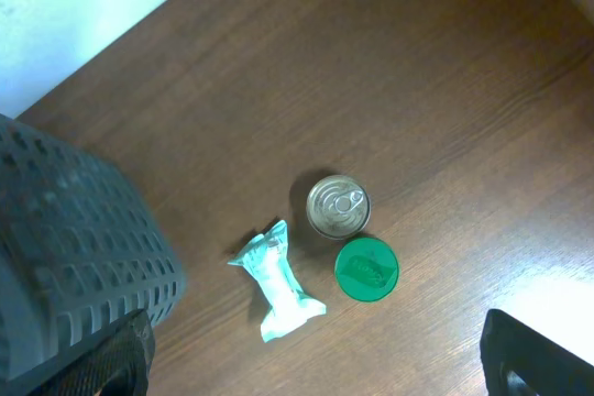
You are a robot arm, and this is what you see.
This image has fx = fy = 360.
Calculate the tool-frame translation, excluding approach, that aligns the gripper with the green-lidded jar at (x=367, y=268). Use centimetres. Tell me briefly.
You'd move 4.8cm right and 14.7cm down.
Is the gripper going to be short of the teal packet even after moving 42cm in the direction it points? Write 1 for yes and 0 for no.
0
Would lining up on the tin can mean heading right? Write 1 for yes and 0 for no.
1
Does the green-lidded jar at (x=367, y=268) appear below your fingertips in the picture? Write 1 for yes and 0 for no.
0.
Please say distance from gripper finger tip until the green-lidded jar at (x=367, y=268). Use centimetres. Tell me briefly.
The green-lidded jar at (x=367, y=268) sits 27.6cm from the gripper's fingertips.
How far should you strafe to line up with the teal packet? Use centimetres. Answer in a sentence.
For the fingers to line up with the teal packet, the hand should shift 6.9cm left.
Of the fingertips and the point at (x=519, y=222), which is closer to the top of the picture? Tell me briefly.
The point at (x=519, y=222) is closer to the top edge than the fingertips.
